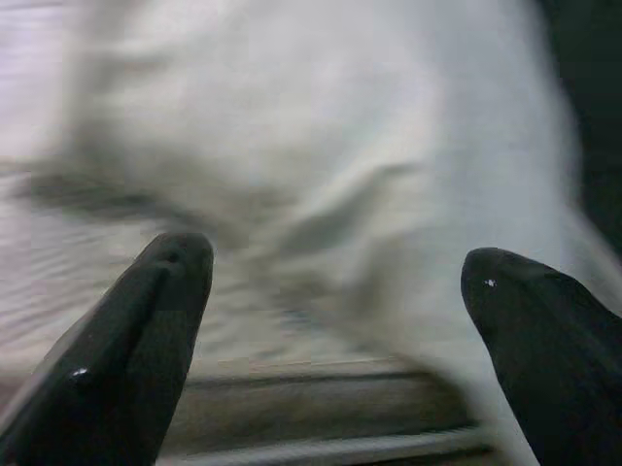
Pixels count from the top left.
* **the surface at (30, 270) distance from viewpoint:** 21.3 centimetres.
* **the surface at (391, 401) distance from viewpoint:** 25.6 centimetres.
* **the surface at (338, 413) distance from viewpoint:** 24.6 centimetres.
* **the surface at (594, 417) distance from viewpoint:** 6.0 centimetres.
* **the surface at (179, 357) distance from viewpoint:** 8.0 centimetres.
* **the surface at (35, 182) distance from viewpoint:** 21.1 centimetres.
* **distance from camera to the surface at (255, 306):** 24.6 centimetres.
